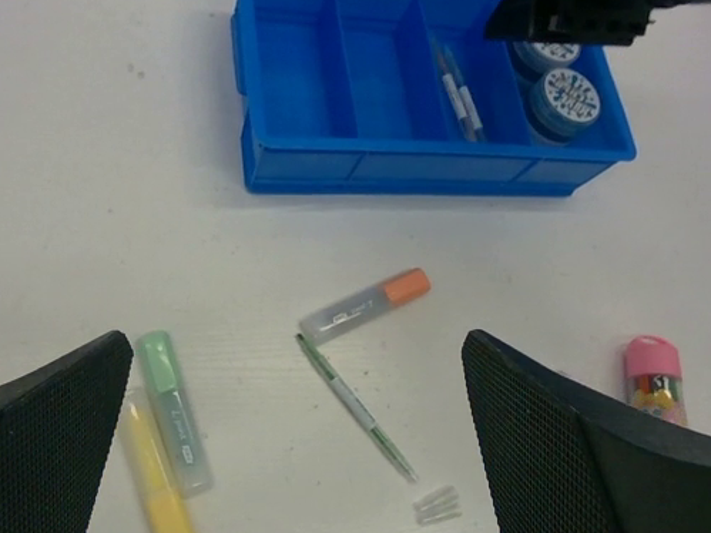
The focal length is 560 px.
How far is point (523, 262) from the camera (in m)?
0.53
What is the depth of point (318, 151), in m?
0.41
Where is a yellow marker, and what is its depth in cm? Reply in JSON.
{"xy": [164, 509], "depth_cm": 36.6}
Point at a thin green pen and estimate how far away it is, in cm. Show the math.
Position in the image: (348, 396)
Endpoints: (298, 334), (415, 481)
Size in the image = sqrt((415 - 298)^2 + (481 - 334)^2) = 188 px
True size ≈ 14.6 cm
Distance = focal length * true size / size in the image = 560 * 14.6 / 188 = 43.5 cm
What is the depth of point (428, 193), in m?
0.52
